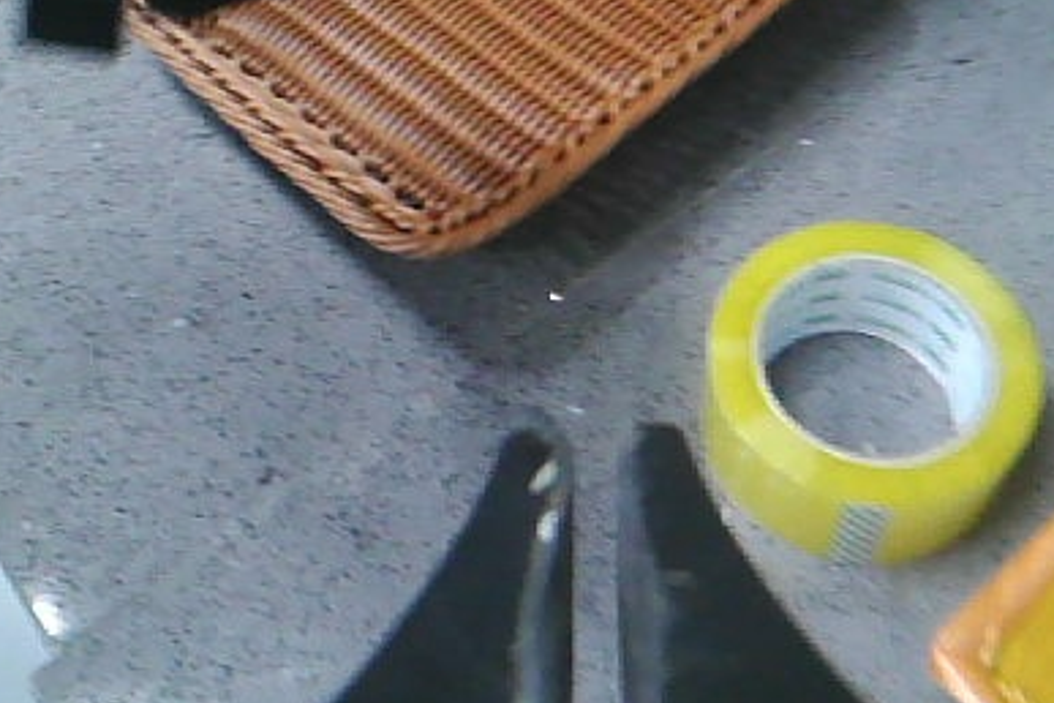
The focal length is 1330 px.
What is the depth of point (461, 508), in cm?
47.0
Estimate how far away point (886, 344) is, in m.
0.508
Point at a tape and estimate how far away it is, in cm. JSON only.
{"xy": [889, 284], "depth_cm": 48.5}
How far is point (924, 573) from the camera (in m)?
0.452
